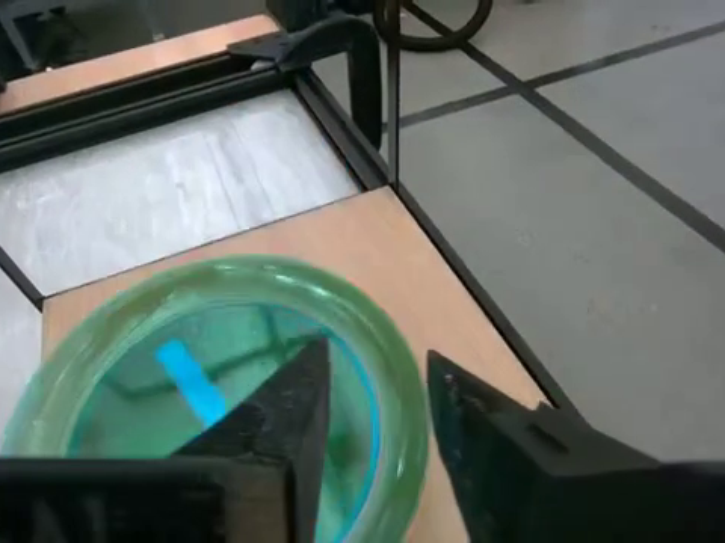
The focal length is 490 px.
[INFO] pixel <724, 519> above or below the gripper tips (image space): below
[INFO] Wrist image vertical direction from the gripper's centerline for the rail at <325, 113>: up
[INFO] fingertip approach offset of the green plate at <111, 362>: 8 centimeters
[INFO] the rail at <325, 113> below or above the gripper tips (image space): above
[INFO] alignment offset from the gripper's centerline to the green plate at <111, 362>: left: 10 centimeters, down: 5 centimeters
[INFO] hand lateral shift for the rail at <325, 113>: left: 1 centimeter
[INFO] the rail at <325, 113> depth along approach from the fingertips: 31 centimeters
